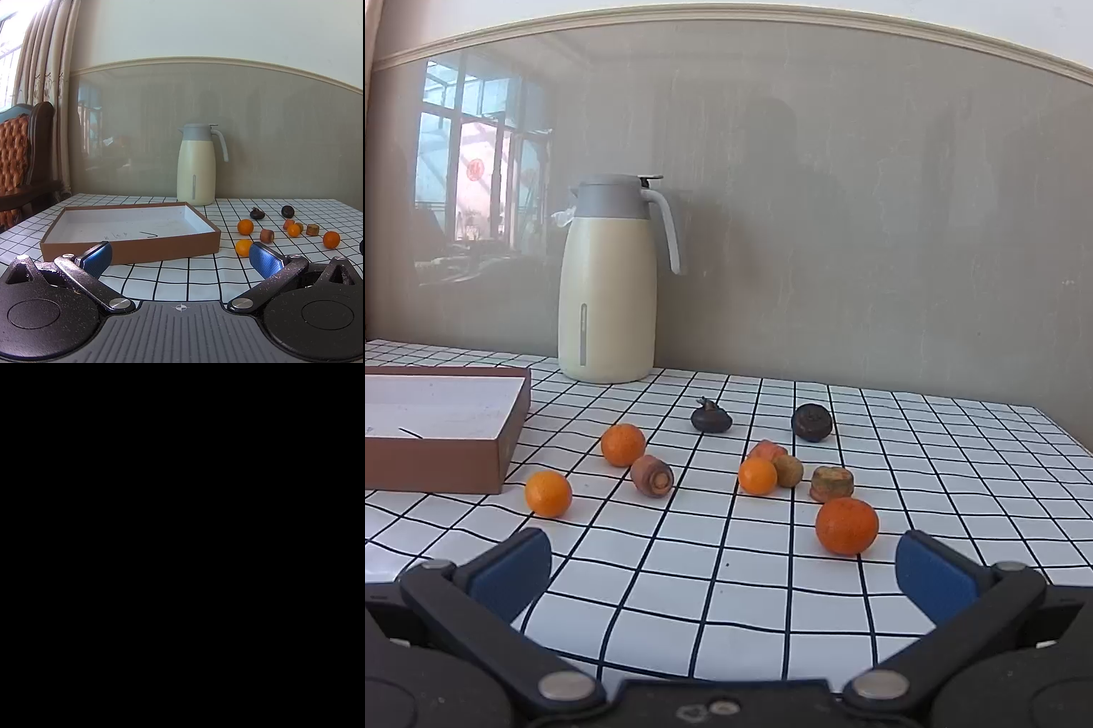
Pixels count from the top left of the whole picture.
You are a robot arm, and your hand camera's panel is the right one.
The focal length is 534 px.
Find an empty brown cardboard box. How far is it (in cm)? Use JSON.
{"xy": [374, 455], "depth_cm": 35.7}
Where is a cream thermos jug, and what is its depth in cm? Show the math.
Location: (607, 280)
Endpoints: (559, 276), (657, 281)
Apparent size = √((657 - 559)² + (281 - 276)²) = 98 px
True size ≈ 13.1 cm
Distance from the camera = focal length · true size / apparent size = 534 · 13.1 / 98 = 71.4 cm
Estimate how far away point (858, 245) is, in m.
0.729
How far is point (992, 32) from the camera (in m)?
0.604
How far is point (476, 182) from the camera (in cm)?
77.2
